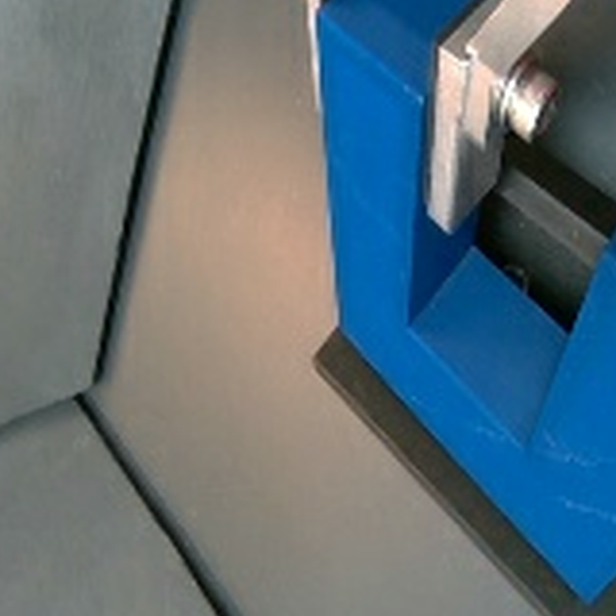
What's the distance to the spot at (x=179, y=552) from the camera position? Round it.
Answer:
34 centimetres
how far apart the spot at (x=363, y=548) and the spot at (x=179, y=552)
Round it.
Answer:
12 centimetres
How much more remote from the camera is the spot at (x=55, y=587) than the spot at (x=363, y=548)? Round it.
Answer:
8 centimetres
I want to know how far the spot at (x=244, y=163) is from the spot at (x=132, y=371). Round it.
Answer:
13 centimetres
So how far away from us is the spot at (x=540, y=540) in this picture? Round it.
Answer:
17 centimetres
